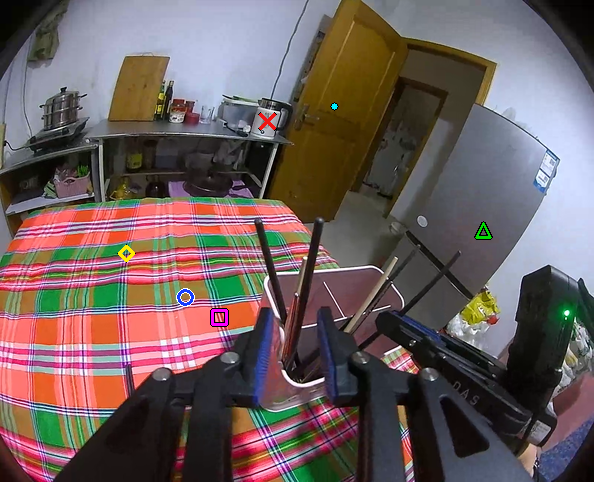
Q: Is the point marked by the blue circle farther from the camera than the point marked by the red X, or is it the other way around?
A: point marked by the red X
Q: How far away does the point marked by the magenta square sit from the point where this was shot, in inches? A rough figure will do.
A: 12
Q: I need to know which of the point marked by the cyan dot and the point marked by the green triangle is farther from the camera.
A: point marked by the cyan dot
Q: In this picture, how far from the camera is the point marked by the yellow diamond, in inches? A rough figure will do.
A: 12
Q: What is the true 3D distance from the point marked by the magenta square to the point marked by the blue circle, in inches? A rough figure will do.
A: 2
